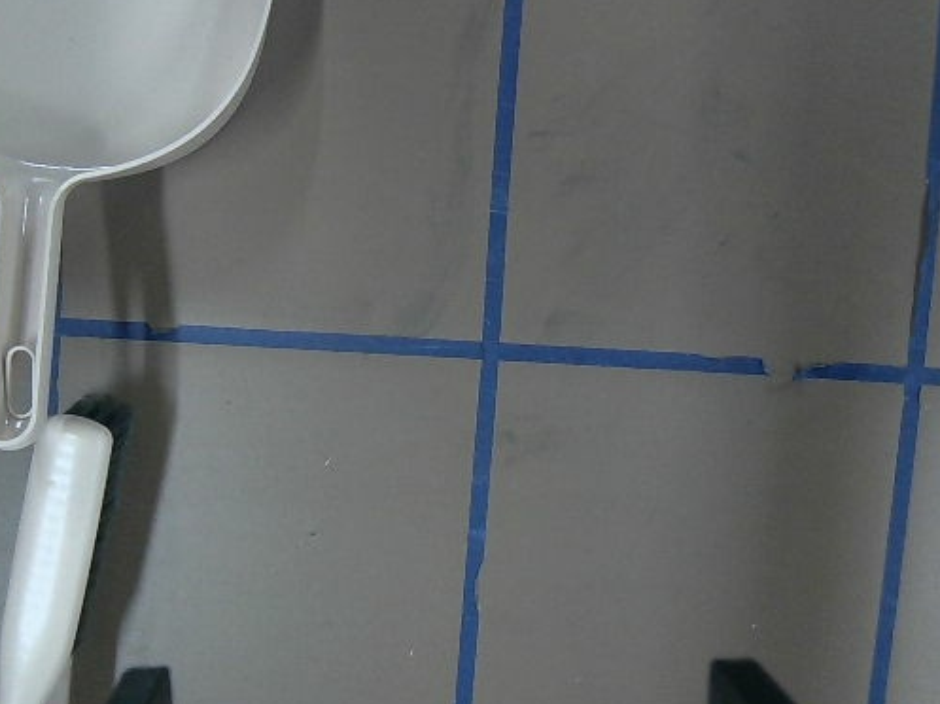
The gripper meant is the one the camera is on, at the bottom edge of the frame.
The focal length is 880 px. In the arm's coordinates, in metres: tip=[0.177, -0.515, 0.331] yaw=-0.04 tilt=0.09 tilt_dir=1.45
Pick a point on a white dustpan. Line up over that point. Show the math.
White dustpan: pixel (38, 53)
Spot straight below the gripper: (395, 465)
Gap right in the picture ≈ -0.187 m
Gap up in the picture ≈ 0.229 m
Picture right, in the arm's axes = (cos(yaw), sin(yaw)) = (cos(-0.04), sin(-0.04)) = (0.999, -0.040)
Picture up, in the arm's axes = (-sin(yaw), cos(yaw)) = (0.040, 0.999)
Move = gap right × picture right + gap up × picture up = -0.187 × (0.999, -0.040) + 0.229 × (0.040, 0.999) = (-0.178, 0.236) m
Target = tip + move = (0.177, -0.515) + (-0.178, 0.236) = (-0.001, -0.279) m
Length of the move = √((-0.178)² + 0.236²) = 0.296 m
Lined up to begin with (within 0.02 m)? 0.296 ≥ 0.02, so no
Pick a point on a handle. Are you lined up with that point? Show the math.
Handle: pixel (25, 243)
Spot straight below the gripper: (395, 465)
Gap right in the picture ≈ -0.173 m
Gap up in the picture ≈ 0.118 m
Picture right, in the arm's axes = (cos(yaw), sin(yaw)) = (cos(-0.04), sin(-0.04)) = (0.999, -0.040)
Picture up, in the arm's axes = (-sin(yaw), cos(yaw)) = (0.040, 0.999)
Move = gap right × picture right + gap up × picture up = -0.173 × (0.999, -0.040) + 0.118 × (0.040, 0.999) = (-0.168, 0.125) m
Target = tip + move = (0.177, -0.515) + (-0.168, 0.125) = (0.009, -0.390) m
Length of the move = √((-0.168)² + 0.125²) = 0.209 m
Lined up (within 0.02 m)? 0.209 ≥ 0.02, so no
